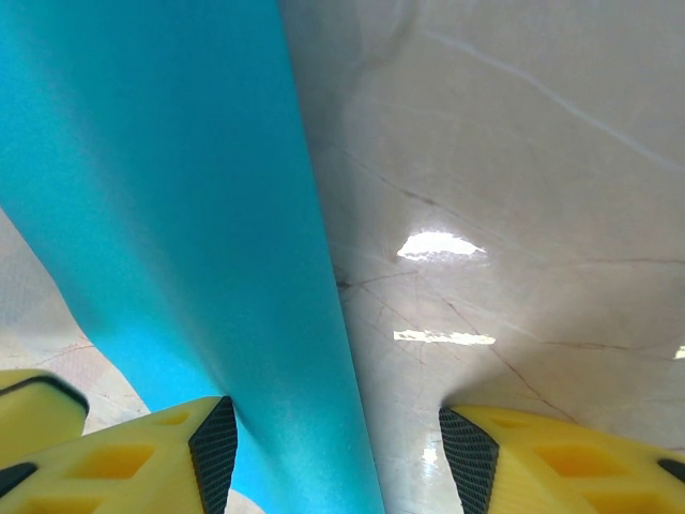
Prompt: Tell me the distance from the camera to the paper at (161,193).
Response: approximately 63 millimeters

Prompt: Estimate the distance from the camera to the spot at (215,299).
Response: approximately 74 millimeters

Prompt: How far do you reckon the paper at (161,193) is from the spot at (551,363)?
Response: approximately 69 millimeters

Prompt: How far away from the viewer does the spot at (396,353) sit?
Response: approximately 83 millimeters

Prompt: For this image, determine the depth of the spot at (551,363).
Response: approximately 71 millimeters

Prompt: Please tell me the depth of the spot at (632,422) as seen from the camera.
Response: approximately 73 millimeters

